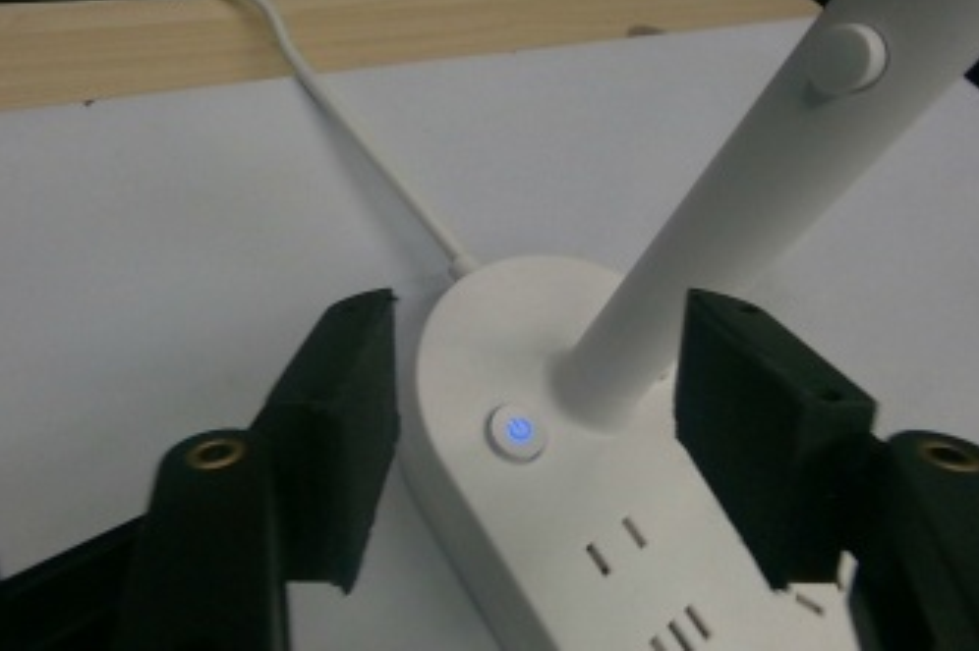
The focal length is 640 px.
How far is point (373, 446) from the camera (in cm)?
8.5
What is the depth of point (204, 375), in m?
0.183
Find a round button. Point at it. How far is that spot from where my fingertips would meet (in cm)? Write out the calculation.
Where the fingertips would meet: pixel (535, 340), depth ≈ 11.4 cm
Round button: pixel (517, 434), depth ≈ 16.4 cm
Ahead = object depth − fingertip depth = 16.4 − 11.4 = 5.0 cm
Right of the fingertips ≈ 0.0 cm
Down from the fingertips ≈ 2.8 cm
Distance = √(ahead² + right² + down²) = √(5.0² + 0.0² + 2.8²) = 5.7 cm
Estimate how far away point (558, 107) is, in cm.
31.1
